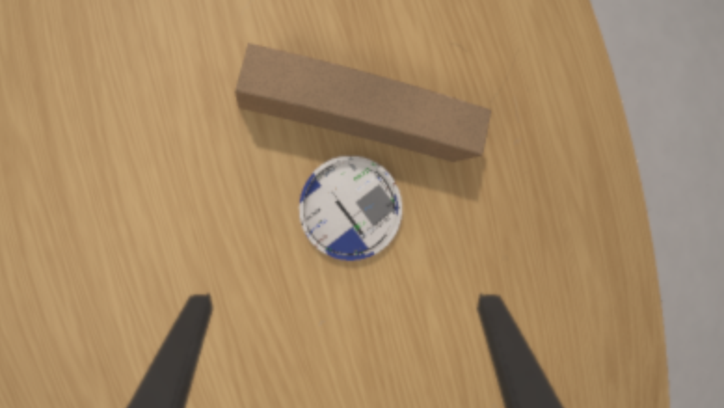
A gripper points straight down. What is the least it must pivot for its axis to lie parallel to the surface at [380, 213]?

89 degrees

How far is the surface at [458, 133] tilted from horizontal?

0 degrees

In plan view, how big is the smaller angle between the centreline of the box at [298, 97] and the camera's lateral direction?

13 degrees

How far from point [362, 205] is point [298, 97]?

7.3 centimetres

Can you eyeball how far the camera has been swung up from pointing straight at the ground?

12 degrees

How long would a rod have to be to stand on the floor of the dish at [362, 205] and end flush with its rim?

0.7 centimetres

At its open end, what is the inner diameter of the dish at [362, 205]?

5.1 centimetres

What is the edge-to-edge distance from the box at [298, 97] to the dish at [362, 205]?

1.2 centimetres

